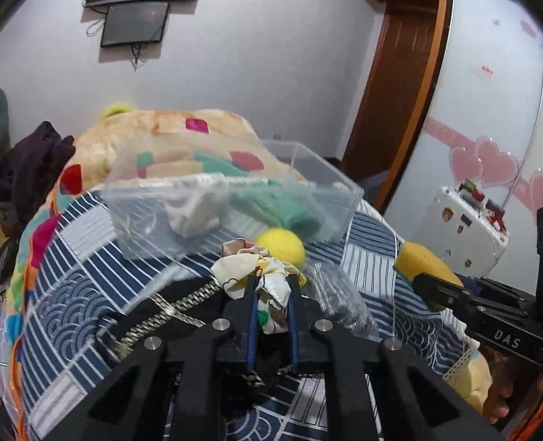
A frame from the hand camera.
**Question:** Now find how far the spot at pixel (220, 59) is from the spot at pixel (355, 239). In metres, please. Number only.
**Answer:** 1.512

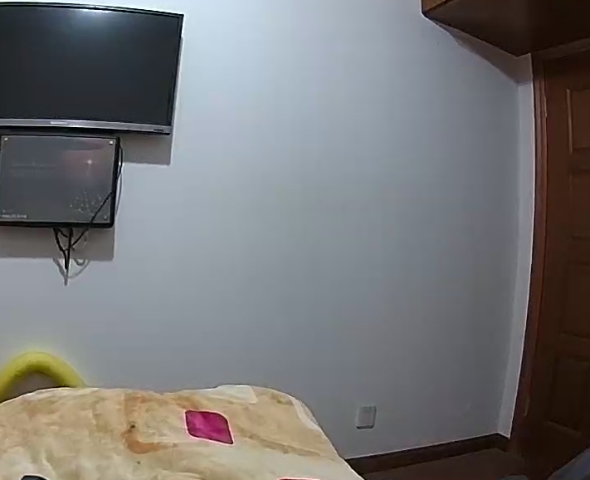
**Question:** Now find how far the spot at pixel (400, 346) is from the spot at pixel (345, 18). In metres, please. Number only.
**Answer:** 1.372

